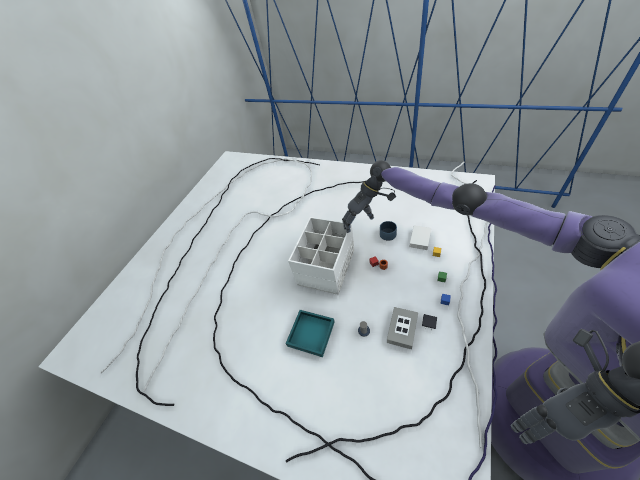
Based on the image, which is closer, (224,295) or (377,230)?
(224,295)

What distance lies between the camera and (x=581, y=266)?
1.879 m

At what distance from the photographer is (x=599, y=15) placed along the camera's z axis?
171.3 cm

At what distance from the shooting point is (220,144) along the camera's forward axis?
2.214 meters

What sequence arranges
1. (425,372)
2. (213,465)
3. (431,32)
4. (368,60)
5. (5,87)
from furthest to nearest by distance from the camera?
(368,60) → (431,32) → (213,465) → (5,87) → (425,372)

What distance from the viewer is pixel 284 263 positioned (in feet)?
4.218

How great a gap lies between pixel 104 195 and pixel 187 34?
1.052 metres

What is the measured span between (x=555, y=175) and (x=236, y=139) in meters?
2.469

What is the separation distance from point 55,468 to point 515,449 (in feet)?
6.842

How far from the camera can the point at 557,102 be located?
2.089m

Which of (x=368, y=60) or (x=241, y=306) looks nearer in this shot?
(x=241, y=306)

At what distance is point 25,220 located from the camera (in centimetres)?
122.4

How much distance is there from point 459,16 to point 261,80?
4.872 feet

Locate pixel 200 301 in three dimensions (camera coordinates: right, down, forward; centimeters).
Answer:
(-47.1, 24.2, 122.5)

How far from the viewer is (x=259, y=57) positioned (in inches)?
82.11

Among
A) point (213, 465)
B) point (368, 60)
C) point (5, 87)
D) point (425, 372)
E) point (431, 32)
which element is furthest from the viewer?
point (368, 60)

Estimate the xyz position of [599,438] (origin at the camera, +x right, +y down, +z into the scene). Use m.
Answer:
(0.880, 0.625, 0.978)

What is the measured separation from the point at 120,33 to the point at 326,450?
74.67 inches

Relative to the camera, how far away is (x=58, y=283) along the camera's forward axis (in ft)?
4.507

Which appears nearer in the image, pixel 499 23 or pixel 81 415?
pixel 81 415

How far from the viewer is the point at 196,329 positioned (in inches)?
45.14

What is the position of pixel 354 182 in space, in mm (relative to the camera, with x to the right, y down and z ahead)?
(171, -286, 1544)

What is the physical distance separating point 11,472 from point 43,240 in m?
1.004
